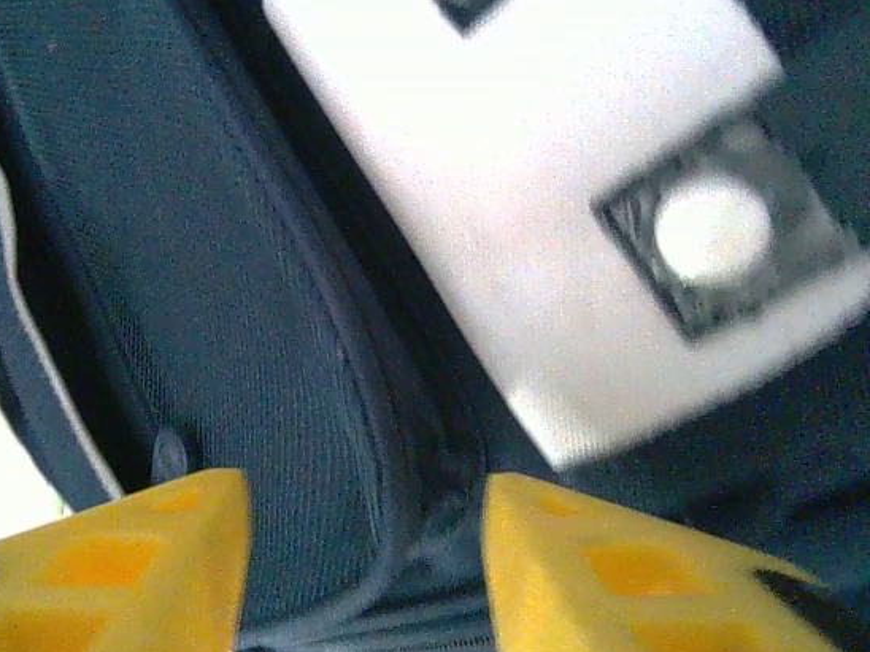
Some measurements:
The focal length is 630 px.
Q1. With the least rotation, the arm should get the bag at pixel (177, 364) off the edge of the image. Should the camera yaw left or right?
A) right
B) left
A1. A)

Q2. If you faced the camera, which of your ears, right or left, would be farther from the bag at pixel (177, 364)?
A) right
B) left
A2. B)

